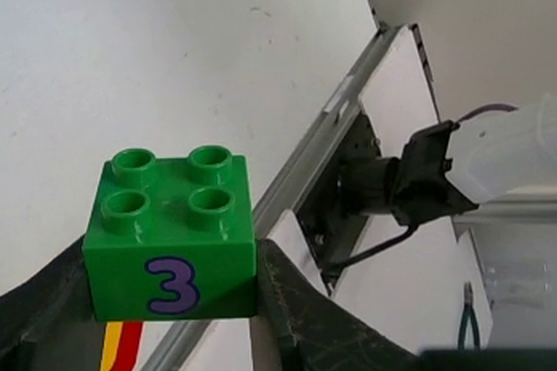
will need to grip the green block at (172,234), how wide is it 3.2 centimetres.
